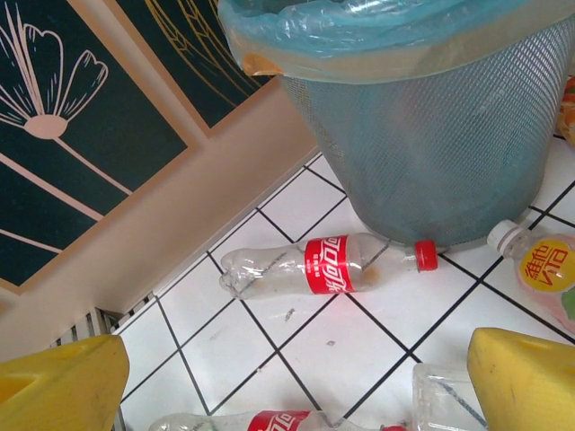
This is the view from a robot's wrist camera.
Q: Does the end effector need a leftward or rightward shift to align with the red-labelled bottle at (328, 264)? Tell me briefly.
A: Right!
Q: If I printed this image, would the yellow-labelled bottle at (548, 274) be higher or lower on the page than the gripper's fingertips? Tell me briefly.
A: In the image, the yellow-labelled bottle at (548, 274) appears higher than the gripper's fingertips.
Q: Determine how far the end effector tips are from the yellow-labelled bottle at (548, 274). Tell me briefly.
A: Estimated at 0.269 m.
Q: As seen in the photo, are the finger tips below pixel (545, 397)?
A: No.
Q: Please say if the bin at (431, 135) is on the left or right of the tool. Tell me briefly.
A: Going by the photo, right.
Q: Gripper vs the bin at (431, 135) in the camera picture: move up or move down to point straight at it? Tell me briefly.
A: Should be up.
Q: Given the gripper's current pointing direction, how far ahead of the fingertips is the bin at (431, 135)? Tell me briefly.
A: Looks like 0.179 m.
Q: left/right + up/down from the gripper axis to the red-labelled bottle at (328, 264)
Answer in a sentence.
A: To center the red-labelled bottle at (328, 264) on the tool axis, the gripper moves 0.039 m right and 0.132 m down.
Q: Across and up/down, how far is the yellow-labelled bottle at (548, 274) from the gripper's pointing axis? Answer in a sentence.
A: Move the gripper 0.200 m right and 0.087 m down.
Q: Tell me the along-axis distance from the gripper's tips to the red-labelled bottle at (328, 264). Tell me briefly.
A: 0.238 m.
